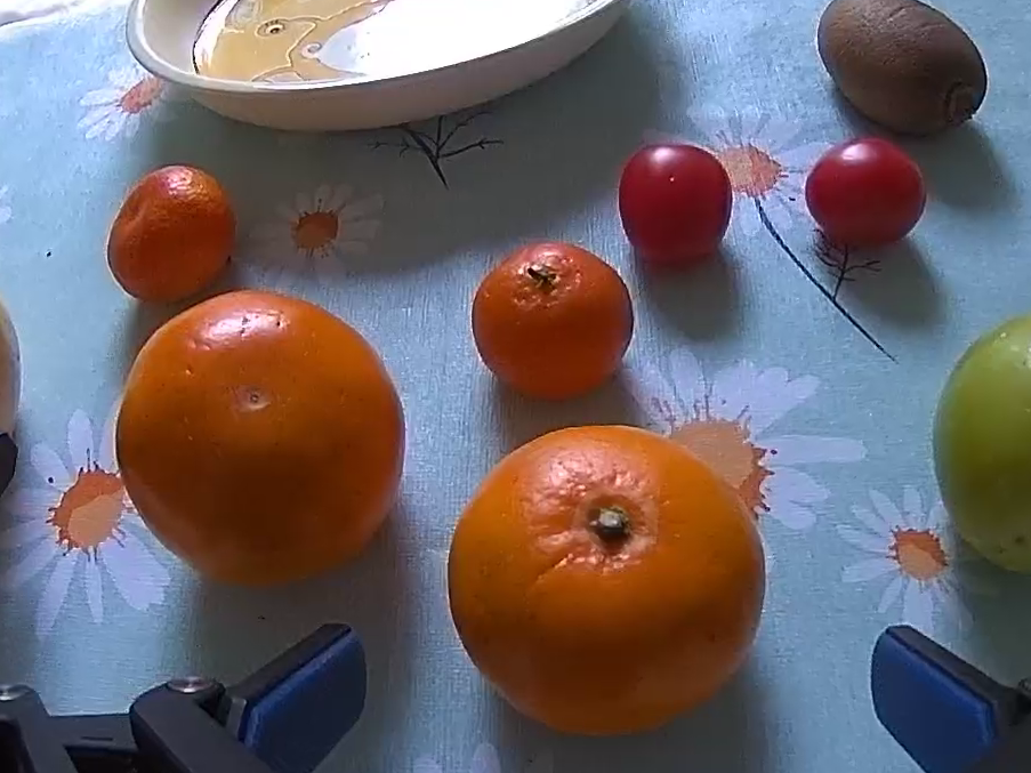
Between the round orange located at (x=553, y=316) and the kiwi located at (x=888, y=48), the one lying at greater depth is the kiwi.
